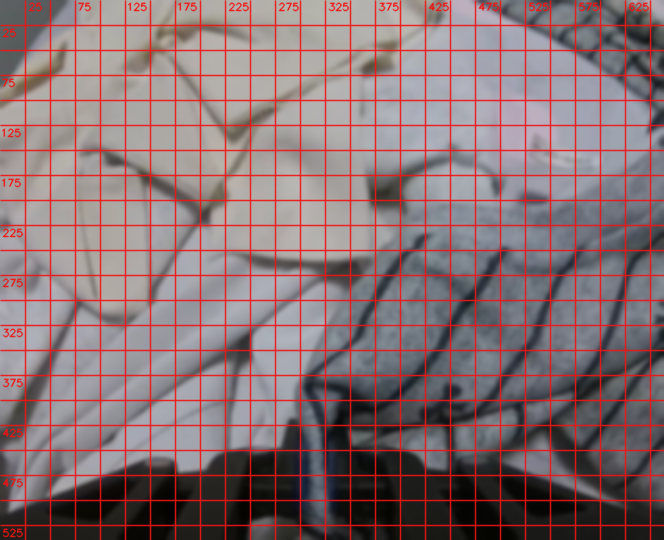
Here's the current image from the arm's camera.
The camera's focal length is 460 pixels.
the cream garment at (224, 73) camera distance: 9 in
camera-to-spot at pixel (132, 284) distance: 8 in
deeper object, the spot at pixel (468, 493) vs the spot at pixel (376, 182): The spot at pixel (376, 182)
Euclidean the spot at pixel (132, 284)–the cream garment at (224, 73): 5 in
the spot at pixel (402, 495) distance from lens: 3 in
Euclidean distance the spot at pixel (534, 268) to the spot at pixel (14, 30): 60 in
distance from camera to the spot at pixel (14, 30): 39 in
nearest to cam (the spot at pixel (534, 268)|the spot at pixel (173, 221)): The spot at pixel (534, 268)
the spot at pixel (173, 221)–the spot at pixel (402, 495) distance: 7 in
